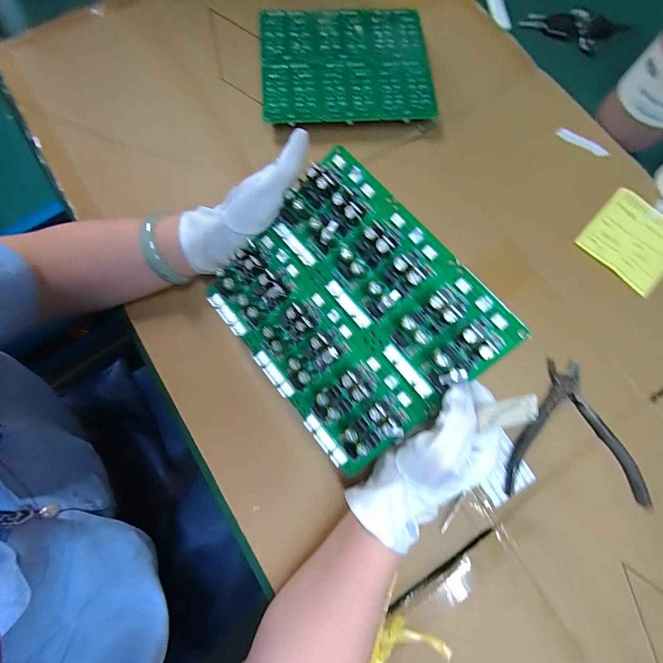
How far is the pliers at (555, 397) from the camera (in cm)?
33.4
